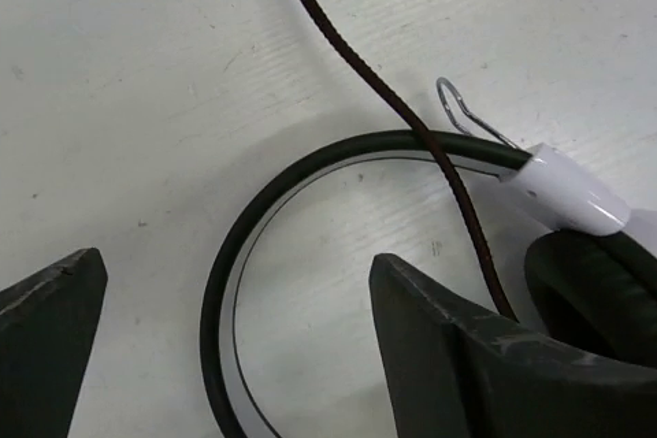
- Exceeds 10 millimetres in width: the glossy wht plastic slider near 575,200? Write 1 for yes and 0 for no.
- 1
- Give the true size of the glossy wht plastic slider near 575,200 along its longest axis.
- 35 millimetres
